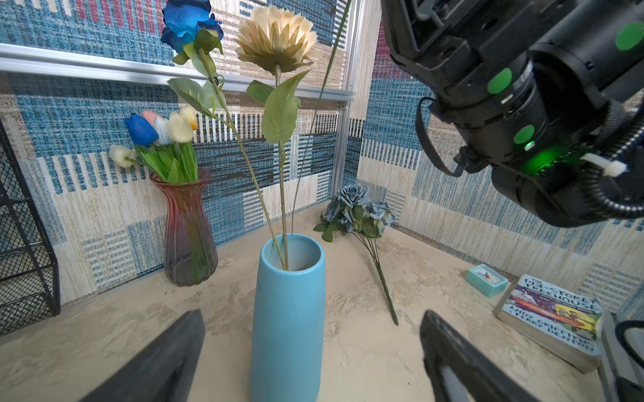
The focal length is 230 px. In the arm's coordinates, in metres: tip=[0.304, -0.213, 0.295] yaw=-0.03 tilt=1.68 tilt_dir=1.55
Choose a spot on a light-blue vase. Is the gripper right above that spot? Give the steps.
Light-blue vase: pixel (289, 292)
Where the gripper would land: below the picture
Gap right in the picture ≈ -0.012 m
Gap up in the picture ≈ 0.104 m
Picture right, in the arm's axes = (cos(yaw), sin(yaw)) = (cos(-0.03), sin(-0.03)) = (1.000, -0.030)
Picture up, in the arm's axes = (-sin(yaw), cos(yaw)) = (0.030, 1.000)
Move = gap right × picture right + gap up × picture up = -0.012 × (1.000, -0.030) + 0.104 × (0.030, 1.000) = (-0.009, 0.104) m
Goal = tip + move = (0.304, -0.213) + (-0.009, 0.104) = (0.295, -0.109) m
Distance to move = √((-0.009)² + 0.104²) = 0.104 m
Lined up (within 0.02 m)? 0.104 ≥ 0.02, so no
